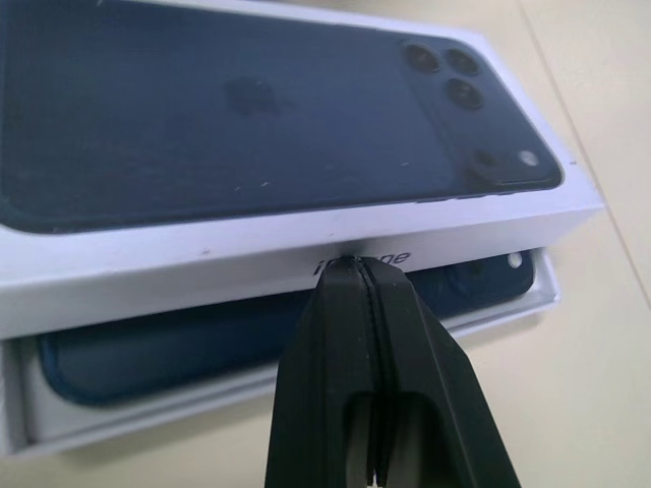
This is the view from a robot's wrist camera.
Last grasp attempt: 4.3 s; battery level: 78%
Q1. what depth is point <35, 89> at
A1. ~3.2 inches

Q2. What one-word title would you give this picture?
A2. Smartphone

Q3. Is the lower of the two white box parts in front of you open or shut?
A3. Open

Q4. Next, the distance between point <436, 227> and the white box at <23, 412>.
A4. ~4.2 inches

Q5. What's the camera's distance to the white box at <23, 412>?
A5. ~3.6 inches

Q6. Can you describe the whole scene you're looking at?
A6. A white box part with a picture of a dark blue phone's back on top rests beside and partly over an open white box part holding a dark blue, phone-like object. Both are on a pale, cream-coloured surface with a thin line across it. My black gripper's fingers reach in from the bottom of the view.

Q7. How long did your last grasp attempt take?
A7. 4.3 seconds

